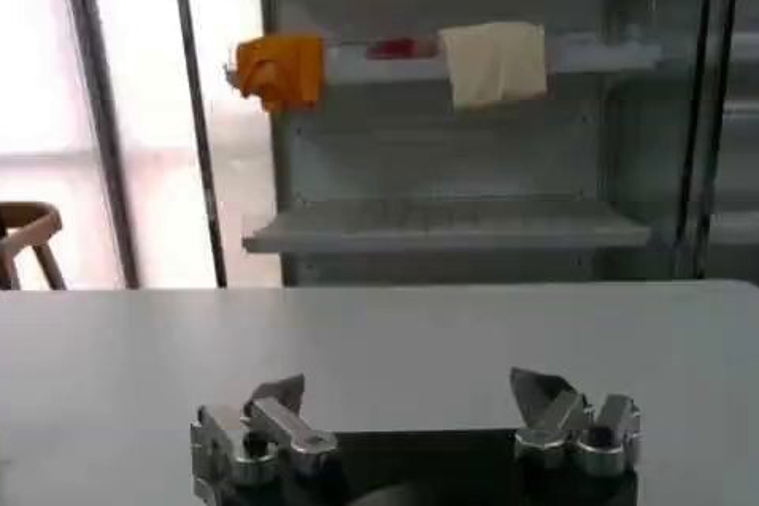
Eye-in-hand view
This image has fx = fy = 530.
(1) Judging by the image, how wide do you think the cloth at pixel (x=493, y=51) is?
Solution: Approximately 18.7 cm.
